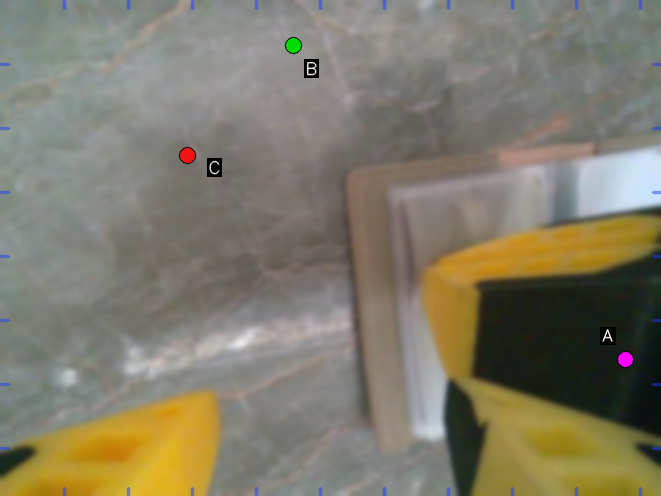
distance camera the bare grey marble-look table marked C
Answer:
Around 12.0cm
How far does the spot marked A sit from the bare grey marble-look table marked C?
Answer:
Around 11.8cm
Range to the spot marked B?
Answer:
Around 12.2cm
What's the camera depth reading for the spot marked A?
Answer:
Around 7.8cm
